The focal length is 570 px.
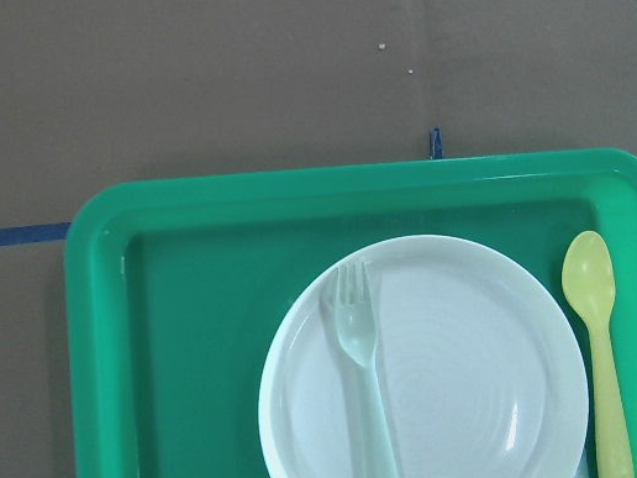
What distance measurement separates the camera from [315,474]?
1.027ft

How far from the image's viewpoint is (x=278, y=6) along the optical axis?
337 millimetres

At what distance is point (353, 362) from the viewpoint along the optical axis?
0.322 m

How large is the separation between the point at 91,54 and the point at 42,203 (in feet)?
0.290

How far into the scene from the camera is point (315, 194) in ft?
0.988

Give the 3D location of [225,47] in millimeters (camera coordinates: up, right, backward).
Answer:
(111, -54, -331)

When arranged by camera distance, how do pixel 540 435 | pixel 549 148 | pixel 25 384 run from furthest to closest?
pixel 549 148, pixel 540 435, pixel 25 384

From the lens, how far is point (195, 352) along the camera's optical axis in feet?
1.042

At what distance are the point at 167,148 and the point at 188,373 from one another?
127mm

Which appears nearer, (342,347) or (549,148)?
(342,347)

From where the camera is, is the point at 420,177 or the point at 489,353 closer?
the point at 420,177

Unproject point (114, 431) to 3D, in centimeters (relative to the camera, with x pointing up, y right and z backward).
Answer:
(-9.9, -10.5, -29.0)

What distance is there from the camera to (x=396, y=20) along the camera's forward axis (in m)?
0.347

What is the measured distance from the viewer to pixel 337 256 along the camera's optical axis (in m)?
0.332

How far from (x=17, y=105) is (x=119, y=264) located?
10.6cm

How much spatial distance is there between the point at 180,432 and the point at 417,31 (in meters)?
0.271

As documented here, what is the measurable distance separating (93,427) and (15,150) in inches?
6.19

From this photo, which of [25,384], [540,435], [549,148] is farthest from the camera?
[549,148]

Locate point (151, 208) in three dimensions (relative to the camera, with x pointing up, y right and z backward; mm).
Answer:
(16, -85, -289)

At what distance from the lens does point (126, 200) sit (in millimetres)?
286

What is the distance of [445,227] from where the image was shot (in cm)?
34.3

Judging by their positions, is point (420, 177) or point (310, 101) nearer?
point (420, 177)

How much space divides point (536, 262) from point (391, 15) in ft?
0.563
